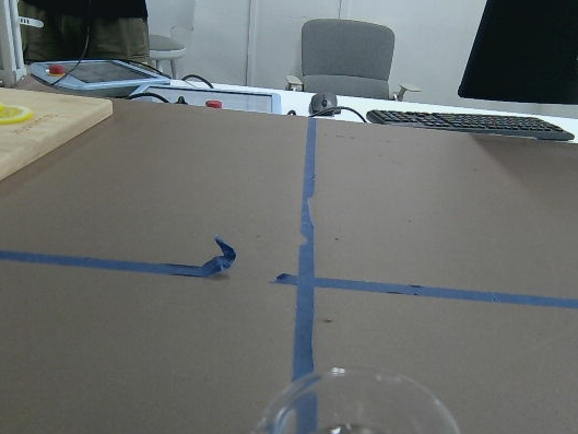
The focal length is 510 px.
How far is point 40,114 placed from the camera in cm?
51.2

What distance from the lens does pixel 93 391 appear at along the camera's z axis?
0.214 meters

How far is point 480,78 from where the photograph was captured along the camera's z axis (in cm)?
69.8

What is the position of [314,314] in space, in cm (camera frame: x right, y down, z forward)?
(1.4, 5.3, 27.4)

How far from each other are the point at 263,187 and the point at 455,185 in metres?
0.186

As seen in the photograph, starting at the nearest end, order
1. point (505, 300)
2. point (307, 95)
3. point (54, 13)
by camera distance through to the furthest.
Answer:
point (505, 300) < point (307, 95) < point (54, 13)

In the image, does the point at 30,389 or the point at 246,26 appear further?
the point at 246,26

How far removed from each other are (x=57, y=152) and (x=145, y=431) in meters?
0.342

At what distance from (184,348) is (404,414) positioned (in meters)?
0.105

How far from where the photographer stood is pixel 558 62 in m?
0.711

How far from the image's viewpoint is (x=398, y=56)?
2.460 metres

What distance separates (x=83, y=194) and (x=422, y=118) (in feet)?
2.772

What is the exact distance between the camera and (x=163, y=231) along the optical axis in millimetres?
347

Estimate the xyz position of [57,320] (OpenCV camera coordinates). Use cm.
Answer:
(-11.3, 5.1, 25.4)

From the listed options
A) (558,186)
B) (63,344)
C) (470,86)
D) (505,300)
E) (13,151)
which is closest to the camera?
(63,344)

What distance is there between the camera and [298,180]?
1.491 ft

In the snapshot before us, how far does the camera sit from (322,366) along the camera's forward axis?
238 millimetres

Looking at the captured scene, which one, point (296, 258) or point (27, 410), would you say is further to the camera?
point (296, 258)

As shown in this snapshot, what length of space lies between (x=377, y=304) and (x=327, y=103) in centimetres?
88.3

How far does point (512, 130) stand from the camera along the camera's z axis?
1.063 metres

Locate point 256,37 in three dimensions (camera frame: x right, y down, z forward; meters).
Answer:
(-0.158, -0.866, 2.432)

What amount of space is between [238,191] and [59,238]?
14.5cm

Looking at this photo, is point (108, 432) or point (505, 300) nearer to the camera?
point (108, 432)
